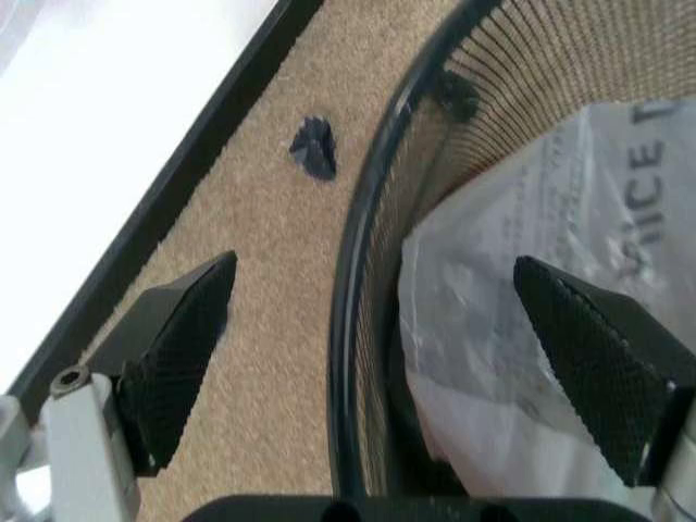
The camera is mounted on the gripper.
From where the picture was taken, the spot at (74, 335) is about 35.1 cm away.
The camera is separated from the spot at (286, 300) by 37.8 cm.
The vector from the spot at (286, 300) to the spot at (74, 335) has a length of 21.0 cm.
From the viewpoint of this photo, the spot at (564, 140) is 17.5 cm away.
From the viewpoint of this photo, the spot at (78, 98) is 24.6 cm away.
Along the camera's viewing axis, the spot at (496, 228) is 18.5 cm out.
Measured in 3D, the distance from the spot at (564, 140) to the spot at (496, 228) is 4.5 cm.
